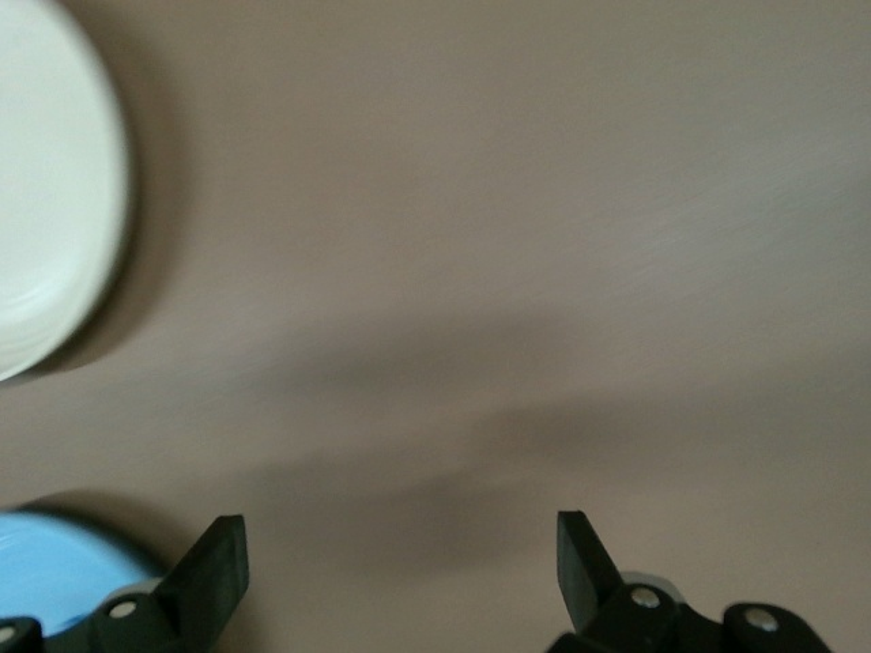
Along the gripper's pointing direction, the cream plate at <64, 159> lies ahead of the fingertips by 4.5 in.
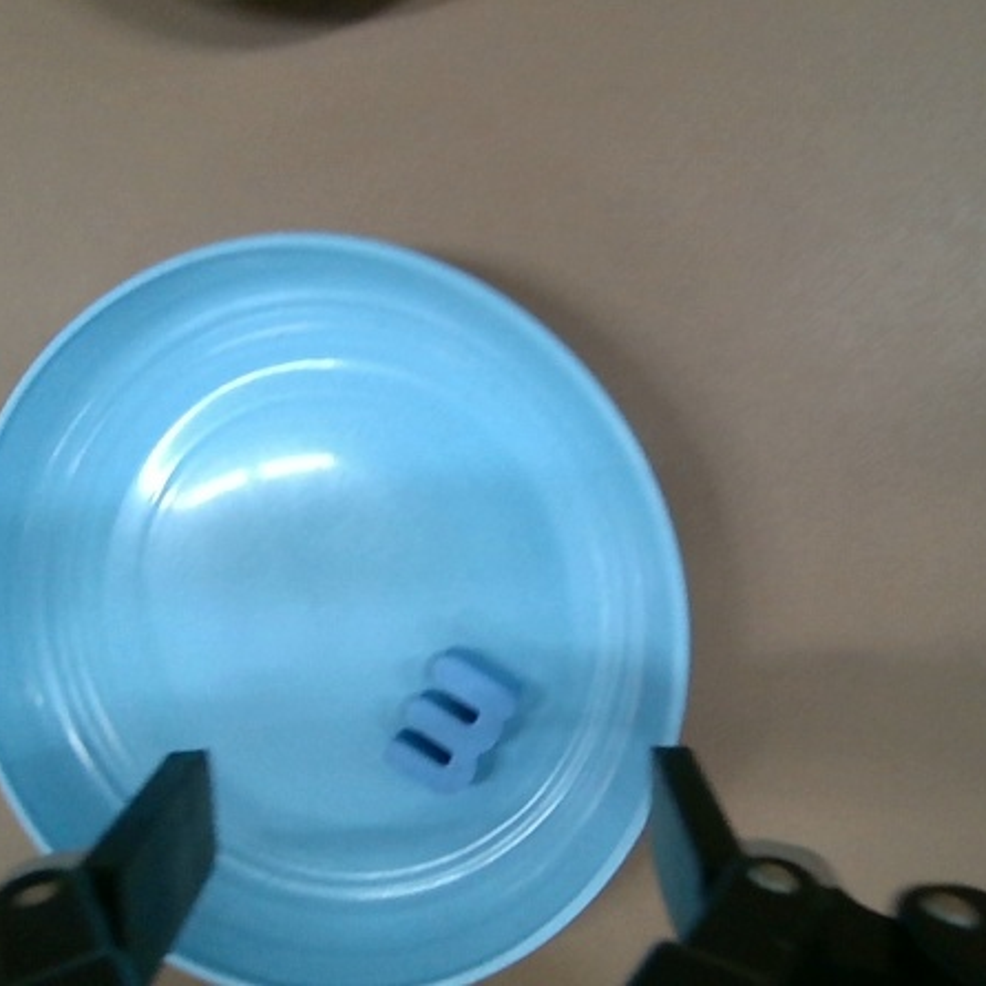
Along the gripper's pointing direction, the blue plate at <310, 509> lies ahead of the fingertips by 3.2 in.
